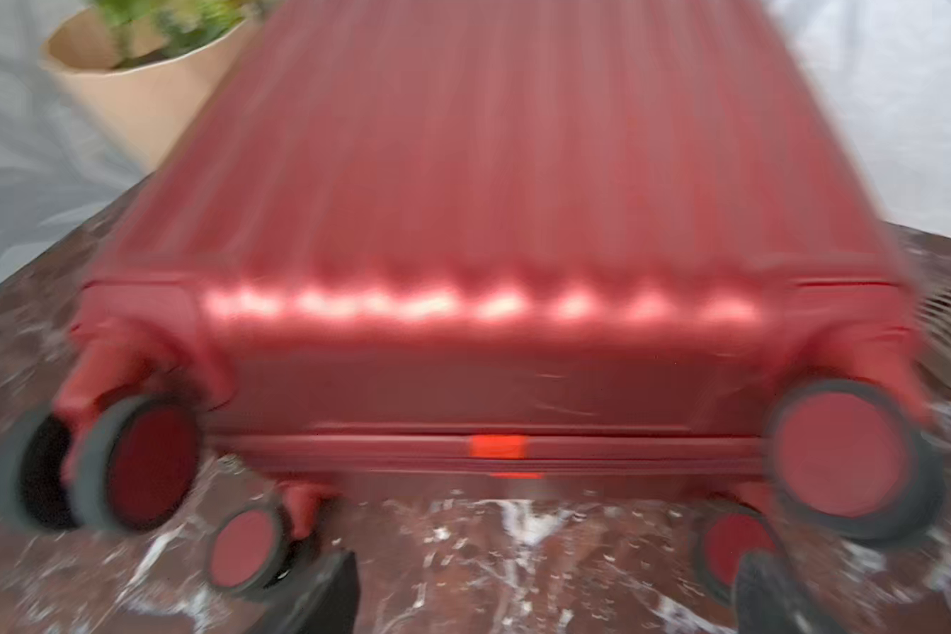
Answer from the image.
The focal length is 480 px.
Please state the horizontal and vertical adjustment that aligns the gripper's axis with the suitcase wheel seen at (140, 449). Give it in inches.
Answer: Left 6.8 inches, down 2.3 inches
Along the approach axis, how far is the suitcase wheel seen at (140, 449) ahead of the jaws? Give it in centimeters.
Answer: 9.0 centimeters
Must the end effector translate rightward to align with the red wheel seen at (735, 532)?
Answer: Yes
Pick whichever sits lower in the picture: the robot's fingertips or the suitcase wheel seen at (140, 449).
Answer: The robot's fingertips
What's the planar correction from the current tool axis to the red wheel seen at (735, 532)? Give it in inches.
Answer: Right 5.1 inches, down 7.5 inches
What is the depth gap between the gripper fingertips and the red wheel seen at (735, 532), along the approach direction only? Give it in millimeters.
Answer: 162 millimeters
